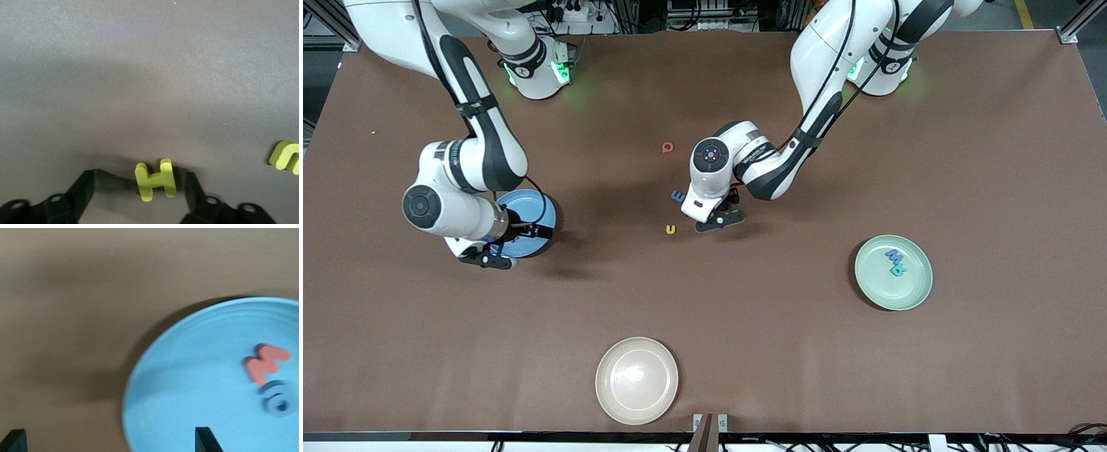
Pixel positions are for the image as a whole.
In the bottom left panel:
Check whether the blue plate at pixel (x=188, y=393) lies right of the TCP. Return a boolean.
true
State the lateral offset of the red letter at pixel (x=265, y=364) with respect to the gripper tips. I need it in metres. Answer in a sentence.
Measured sideways from the fingers, the position of the red letter at pixel (x=265, y=364) is 0.12 metres right.
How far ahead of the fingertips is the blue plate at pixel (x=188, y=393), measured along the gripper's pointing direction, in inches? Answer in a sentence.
Moving straight along its axis, the tool tip reaches the level of the blue plate at pixel (x=188, y=393) after 3 inches.
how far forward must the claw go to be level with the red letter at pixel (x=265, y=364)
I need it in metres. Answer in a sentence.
To be level with the red letter at pixel (x=265, y=364), the gripper must still advance 0.06 metres.
